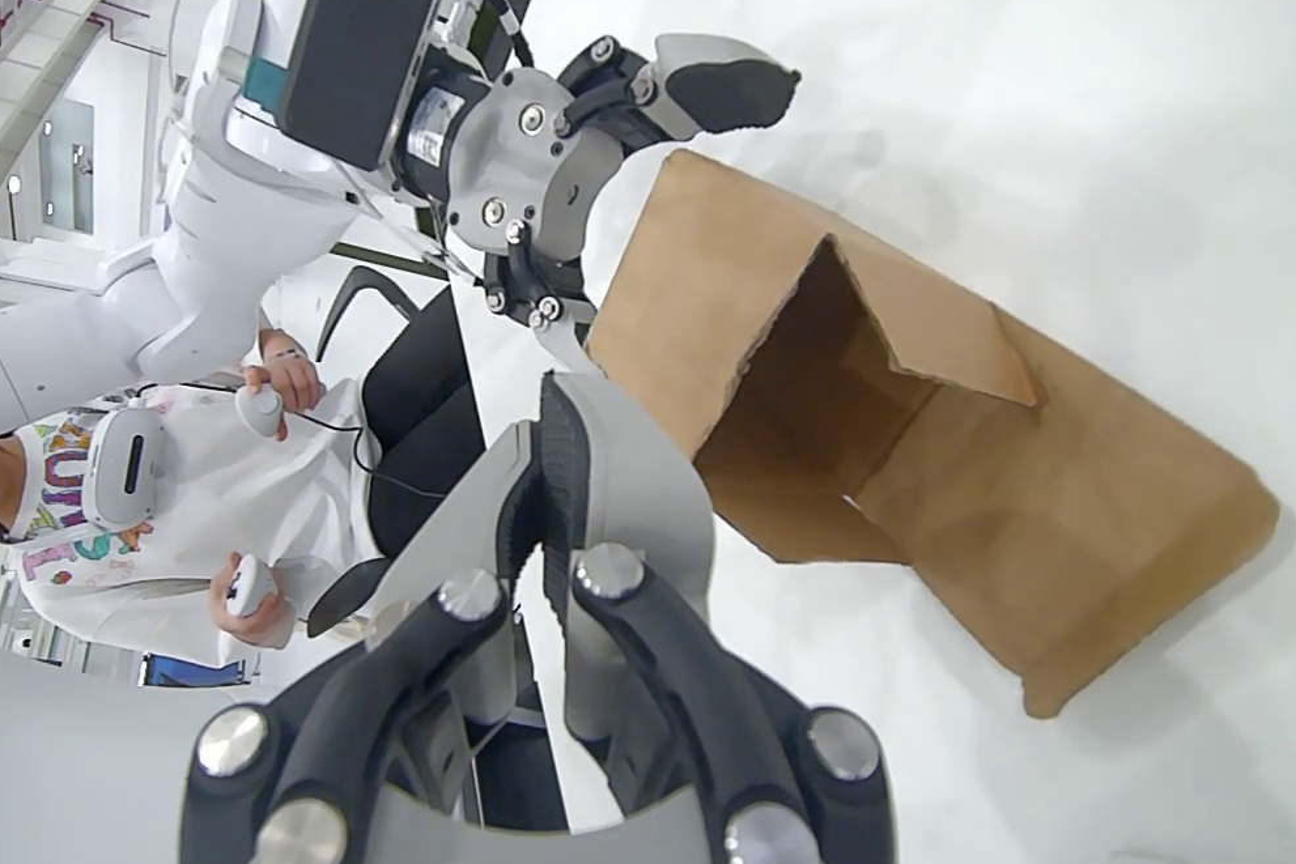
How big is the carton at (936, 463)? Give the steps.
Actual size ≈ 18.5 cm
Edge pixels: (618, 269), (1176, 609)
Size in pixels = √((1176 − 618)² + (609 − 269)²) = 653 px
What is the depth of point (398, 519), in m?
0.82
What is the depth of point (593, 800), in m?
0.36
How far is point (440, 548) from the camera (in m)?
0.09
